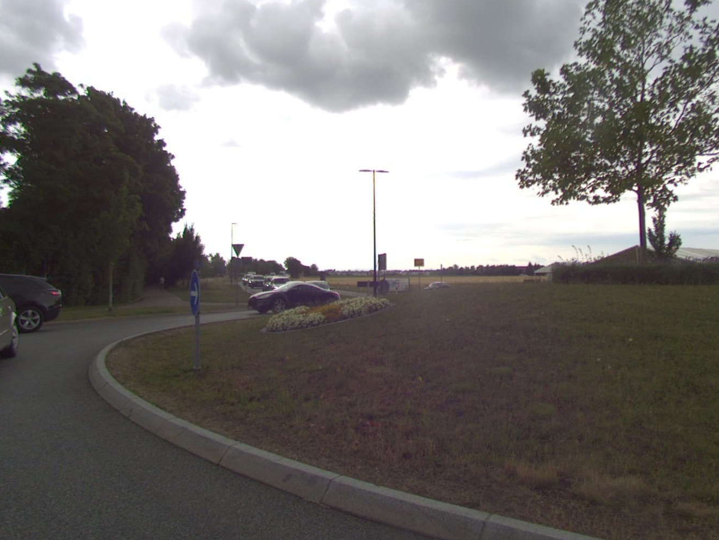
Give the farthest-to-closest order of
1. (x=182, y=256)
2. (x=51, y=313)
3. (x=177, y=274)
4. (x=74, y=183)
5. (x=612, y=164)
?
(x=177, y=274) > (x=182, y=256) > (x=74, y=183) > (x=51, y=313) > (x=612, y=164)

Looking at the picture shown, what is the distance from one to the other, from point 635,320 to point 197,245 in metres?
60.0

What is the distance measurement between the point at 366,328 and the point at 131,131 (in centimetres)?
3509

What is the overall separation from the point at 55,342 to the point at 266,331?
197 inches

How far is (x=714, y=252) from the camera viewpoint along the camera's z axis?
11748 mm

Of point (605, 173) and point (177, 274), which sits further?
point (177, 274)

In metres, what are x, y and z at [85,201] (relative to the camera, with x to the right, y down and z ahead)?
(-14.46, -3.51, 29.04)

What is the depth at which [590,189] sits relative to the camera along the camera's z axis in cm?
1252

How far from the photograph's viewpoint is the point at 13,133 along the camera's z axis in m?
33.9

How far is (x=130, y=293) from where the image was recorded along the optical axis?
38155mm

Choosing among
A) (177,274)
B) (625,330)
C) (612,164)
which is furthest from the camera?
(177,274)

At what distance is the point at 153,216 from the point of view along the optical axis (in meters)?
42.2

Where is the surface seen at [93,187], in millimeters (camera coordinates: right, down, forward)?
(-14079, -4267, 29098)

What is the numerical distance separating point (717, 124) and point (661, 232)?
22766 mm

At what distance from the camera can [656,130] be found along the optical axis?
450 inches

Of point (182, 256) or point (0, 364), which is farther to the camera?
point (182, 256)

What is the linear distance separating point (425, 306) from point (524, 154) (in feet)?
23.9

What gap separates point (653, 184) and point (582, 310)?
5.81m

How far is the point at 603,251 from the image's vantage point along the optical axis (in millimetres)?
13676

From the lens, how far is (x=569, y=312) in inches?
297

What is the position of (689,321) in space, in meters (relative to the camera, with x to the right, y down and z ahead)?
(3.97, 0.60, 6.37)

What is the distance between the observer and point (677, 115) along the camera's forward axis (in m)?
12.0

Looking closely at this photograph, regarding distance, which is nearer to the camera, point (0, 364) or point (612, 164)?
point (0, 364)
